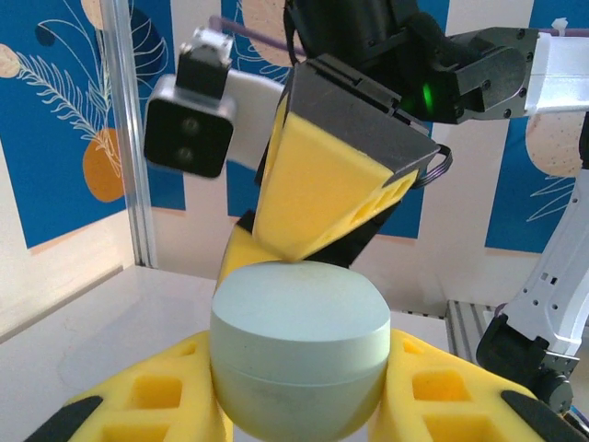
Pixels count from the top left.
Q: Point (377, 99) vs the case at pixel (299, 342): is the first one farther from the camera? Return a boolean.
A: True
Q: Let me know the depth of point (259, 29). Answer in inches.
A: 27.3
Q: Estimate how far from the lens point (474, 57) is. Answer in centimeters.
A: 21.5
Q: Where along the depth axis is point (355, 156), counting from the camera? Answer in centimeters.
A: 9.9
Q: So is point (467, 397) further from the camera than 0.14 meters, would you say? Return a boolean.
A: False
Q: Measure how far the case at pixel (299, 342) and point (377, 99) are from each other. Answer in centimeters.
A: 10.9
